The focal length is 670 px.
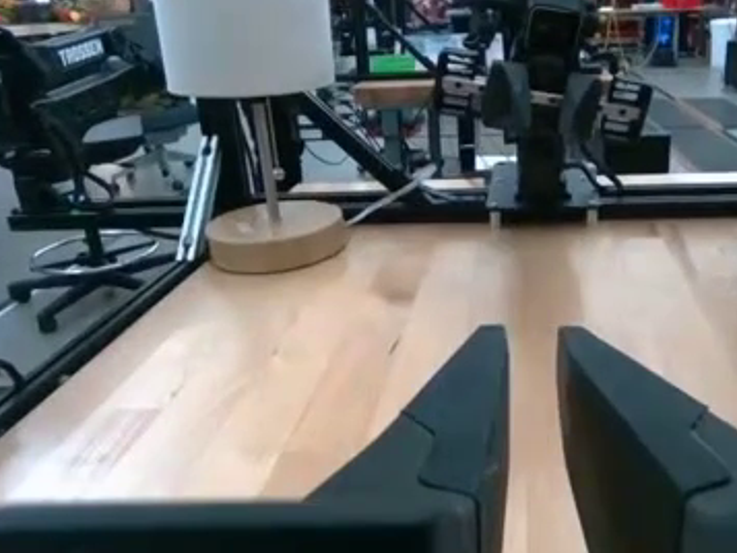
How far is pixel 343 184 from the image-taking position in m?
0.83

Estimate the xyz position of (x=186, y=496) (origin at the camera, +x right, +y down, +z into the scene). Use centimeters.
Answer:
(-9.3, 11.5, 37.6)

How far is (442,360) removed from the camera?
1.560 feet

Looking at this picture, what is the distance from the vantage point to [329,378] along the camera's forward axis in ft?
1.55

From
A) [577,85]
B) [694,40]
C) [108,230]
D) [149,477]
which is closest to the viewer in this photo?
[149,477]

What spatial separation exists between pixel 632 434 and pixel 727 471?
13 mm

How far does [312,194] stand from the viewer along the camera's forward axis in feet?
2.71

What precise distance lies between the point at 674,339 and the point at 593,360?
1.378 ft

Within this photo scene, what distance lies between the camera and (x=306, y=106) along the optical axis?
2.401ft

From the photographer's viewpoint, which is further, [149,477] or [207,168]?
[207,168]

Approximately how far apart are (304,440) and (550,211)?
0.41m

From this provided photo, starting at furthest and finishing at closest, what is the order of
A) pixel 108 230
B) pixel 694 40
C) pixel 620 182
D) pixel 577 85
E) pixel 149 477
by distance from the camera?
1. pixel 694 40
2. pixel 108 230
3. pixel 620 182
4. pixel 577 85
5. pixel 149 477

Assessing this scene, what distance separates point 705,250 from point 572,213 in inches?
6.00

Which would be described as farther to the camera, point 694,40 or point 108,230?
point 694,40

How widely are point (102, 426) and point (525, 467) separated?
0.26 meters

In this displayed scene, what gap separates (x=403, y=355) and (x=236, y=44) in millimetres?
306

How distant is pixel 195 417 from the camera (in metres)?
0.45

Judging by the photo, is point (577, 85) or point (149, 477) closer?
point (149, 477)

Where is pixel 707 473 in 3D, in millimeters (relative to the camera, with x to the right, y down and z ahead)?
(31, 18, 58)

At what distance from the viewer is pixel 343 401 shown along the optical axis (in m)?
0.44

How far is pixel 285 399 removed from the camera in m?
0.45

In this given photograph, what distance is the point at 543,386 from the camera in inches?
16.78

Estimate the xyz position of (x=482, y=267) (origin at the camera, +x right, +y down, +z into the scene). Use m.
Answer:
(0.108, -0.009, 0.625)
